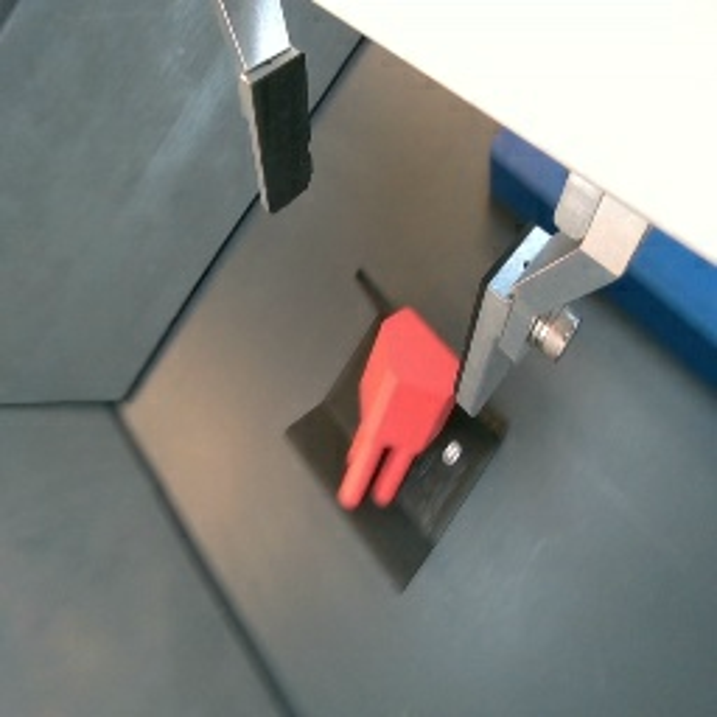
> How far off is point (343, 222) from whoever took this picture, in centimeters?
38.1 centimeters
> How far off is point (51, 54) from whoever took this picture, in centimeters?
34.0 centimeters
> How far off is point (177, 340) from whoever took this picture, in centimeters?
41.4 centimeters
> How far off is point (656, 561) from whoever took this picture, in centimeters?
27.7 centimeters
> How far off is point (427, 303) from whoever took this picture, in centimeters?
34.8 centimeters
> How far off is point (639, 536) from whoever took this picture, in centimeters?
28.2 centimeters
